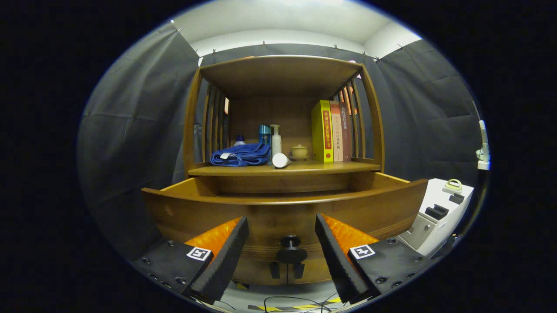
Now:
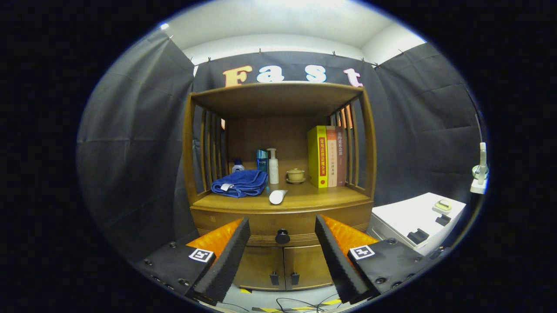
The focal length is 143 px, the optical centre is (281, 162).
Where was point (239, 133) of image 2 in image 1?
[243, 112]
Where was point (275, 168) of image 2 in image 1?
[278, 144]
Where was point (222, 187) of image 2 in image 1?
[221, 155]
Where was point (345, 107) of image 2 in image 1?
[347, 84]
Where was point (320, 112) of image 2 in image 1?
[322, 93]
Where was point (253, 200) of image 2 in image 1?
[255, 168]
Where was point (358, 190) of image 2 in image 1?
[366, 161]
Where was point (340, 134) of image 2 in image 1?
[344, 109]
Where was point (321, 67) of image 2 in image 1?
hidden
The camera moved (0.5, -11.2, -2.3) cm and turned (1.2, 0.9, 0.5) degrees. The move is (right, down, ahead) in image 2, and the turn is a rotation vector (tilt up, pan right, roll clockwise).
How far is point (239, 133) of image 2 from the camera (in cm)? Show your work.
Match in image 1: (243, 112)
Lens distortion: too large to triangulate
Depth by eye: about 72.2 cm
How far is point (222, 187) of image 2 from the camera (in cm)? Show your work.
Match in image 1: (221, 155)
Lens distortion: too large to triangulate
Depth by eye: about 46.1 cm
